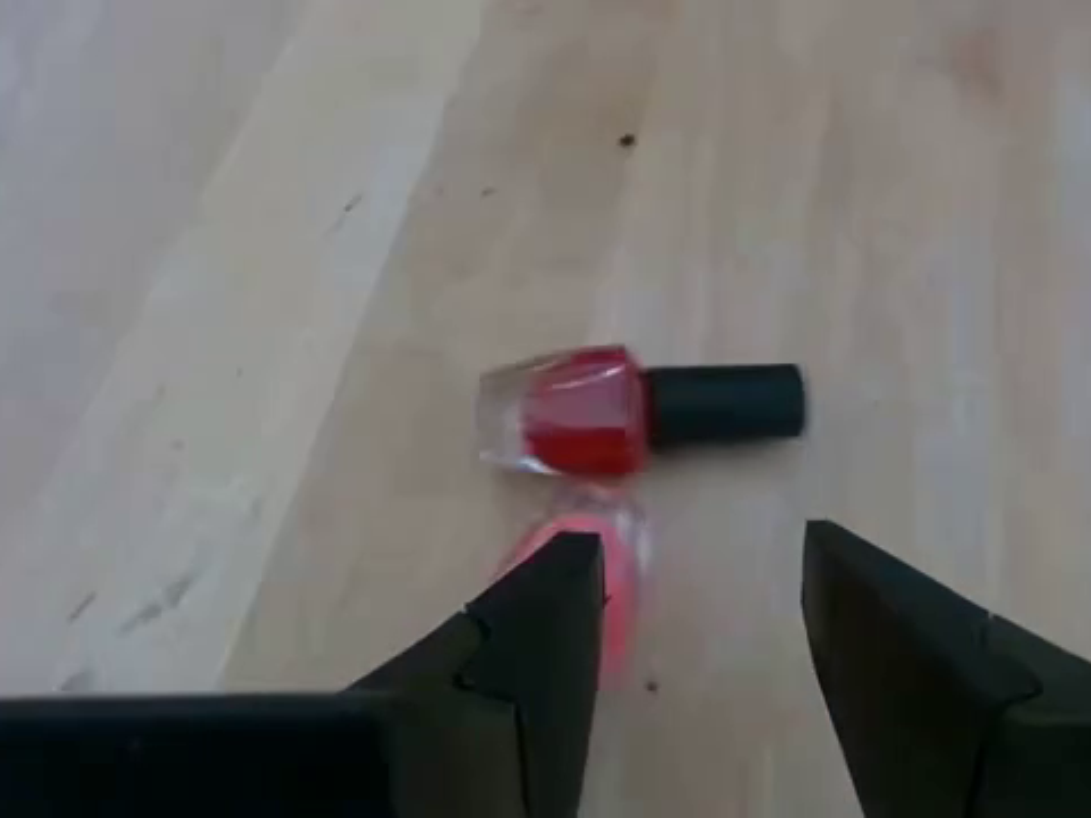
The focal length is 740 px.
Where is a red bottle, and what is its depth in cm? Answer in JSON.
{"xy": [583, 410], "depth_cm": 13.9}
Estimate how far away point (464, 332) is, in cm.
15.9
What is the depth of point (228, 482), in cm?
14.2
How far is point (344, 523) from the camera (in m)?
0.141
